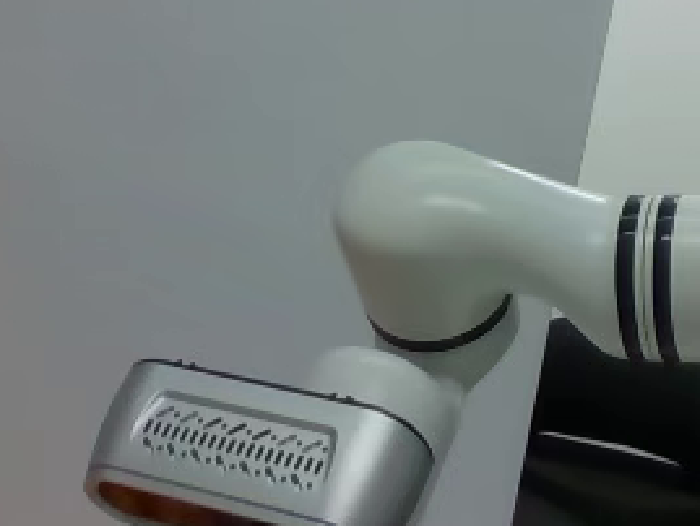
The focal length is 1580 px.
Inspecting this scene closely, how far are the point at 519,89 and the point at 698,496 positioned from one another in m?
1.60

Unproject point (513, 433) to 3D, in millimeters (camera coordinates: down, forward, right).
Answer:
(93, 883, 89)

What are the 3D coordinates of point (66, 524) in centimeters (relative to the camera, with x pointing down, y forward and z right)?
(14.5, 88.6, -15.7)

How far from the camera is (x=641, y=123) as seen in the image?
268.5 cm

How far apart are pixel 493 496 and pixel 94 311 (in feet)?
0.80

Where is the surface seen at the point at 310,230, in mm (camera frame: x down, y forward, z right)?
(-18, 892, -22)

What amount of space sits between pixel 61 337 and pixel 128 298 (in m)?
0.04

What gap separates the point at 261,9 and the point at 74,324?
20.9cm

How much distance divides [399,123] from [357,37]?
0.06m

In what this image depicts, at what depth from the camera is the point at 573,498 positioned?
2410 mm

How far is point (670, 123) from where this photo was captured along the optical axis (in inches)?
105.47

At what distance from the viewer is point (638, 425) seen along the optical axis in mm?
2409

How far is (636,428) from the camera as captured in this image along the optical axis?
2.41 metres

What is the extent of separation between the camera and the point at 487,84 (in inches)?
35.19

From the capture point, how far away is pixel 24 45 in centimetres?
90.5

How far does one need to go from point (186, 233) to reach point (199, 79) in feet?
0.29

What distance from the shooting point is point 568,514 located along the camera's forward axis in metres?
2.40

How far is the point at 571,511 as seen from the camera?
7.889 ft
